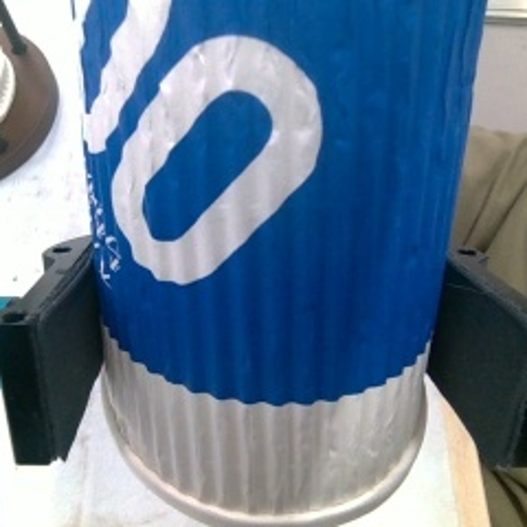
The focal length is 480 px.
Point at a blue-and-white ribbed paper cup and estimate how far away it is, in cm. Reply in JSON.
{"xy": [277, 108], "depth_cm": 5.7}
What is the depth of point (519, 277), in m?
0.29
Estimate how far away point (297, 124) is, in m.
0.06
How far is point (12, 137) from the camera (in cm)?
23.5
